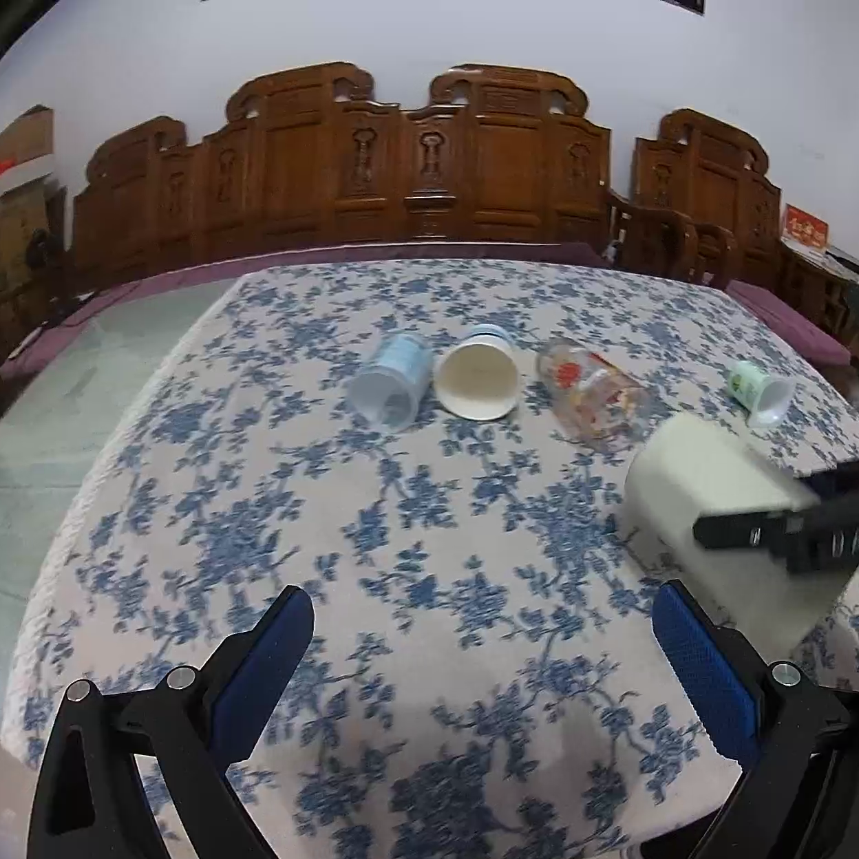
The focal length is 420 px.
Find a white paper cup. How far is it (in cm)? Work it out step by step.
Pixel: (478, 383)
Edges: (467, 337), (485, 420)
Size in the image = sqrt((485 - 467)**2 + (420 - 337)**2) = 85 px
Actual size ~ 7.2 cm
Depth = focal length * actual size / size in the image = 420 * 7.2 / 85 = 35.6 cm
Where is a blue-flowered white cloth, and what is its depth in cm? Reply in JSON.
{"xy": [486, 706], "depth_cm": 19.3}
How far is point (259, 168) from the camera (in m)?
1.00
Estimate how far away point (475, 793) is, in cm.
15.8
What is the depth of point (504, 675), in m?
0.21
